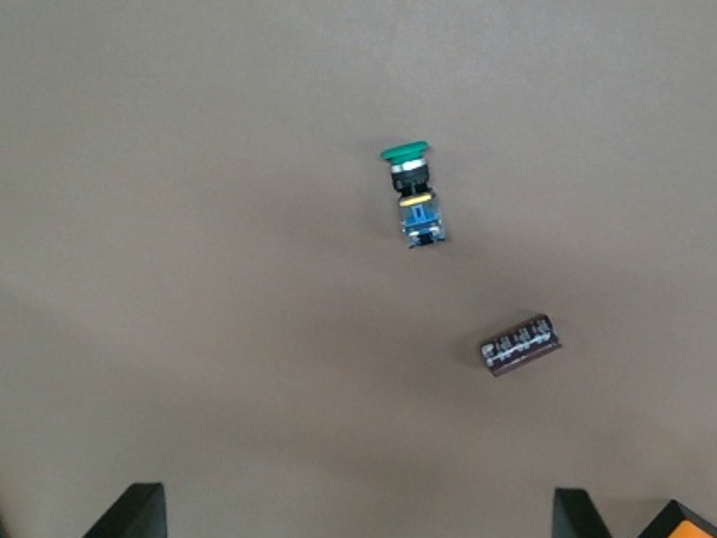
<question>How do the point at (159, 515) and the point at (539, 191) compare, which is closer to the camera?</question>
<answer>point at (159, 515)</answer>
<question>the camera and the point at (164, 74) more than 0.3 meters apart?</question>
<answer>yes</answer>
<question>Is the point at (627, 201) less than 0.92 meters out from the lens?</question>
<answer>yes</answer>
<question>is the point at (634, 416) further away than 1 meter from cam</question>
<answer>no</answer>
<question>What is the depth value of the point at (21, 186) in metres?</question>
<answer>0.584</answer>
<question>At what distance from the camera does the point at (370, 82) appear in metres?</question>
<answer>0.522</answer>
